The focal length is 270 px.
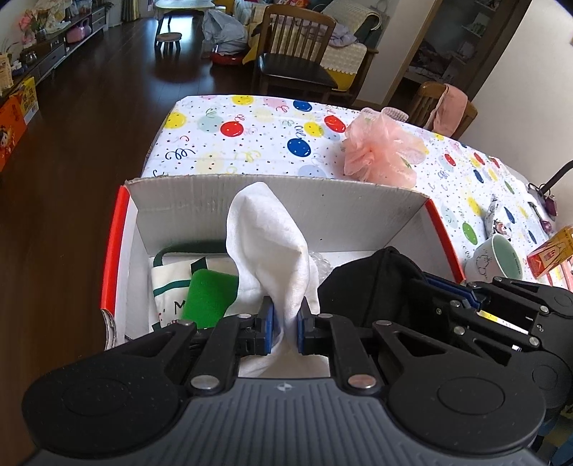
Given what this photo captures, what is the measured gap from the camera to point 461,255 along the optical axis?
359 mm

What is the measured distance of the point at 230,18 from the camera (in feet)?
5.259

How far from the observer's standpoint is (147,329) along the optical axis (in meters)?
0.198

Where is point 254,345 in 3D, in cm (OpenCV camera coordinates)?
(-1.1, 3.9, 9.4)

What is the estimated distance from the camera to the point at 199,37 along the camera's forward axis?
7.569ft

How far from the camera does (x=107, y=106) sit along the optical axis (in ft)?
4.591

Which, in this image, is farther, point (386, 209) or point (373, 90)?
point (373, 90)

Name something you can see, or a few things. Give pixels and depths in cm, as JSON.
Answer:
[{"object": "open box", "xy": [322, 214], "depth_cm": 24.2}, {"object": "cream bag", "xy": [170, 286], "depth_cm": 20.0}, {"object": "white cloth", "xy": [269, 247], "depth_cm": 13.5}]

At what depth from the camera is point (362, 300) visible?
0.180m

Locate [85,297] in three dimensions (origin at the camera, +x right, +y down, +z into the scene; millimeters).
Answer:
(-779, 225, 829)

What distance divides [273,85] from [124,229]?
1.412 meters

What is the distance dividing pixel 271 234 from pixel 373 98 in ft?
7.454

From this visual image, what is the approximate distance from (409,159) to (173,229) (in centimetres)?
31.0

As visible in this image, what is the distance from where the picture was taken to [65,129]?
1.209m

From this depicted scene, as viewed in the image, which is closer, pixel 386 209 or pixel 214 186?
pixel 214 186

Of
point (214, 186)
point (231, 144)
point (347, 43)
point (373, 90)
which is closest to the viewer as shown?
point (214, 186)

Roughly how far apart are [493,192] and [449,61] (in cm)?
316.1

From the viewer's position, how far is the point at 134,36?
7.082 feet
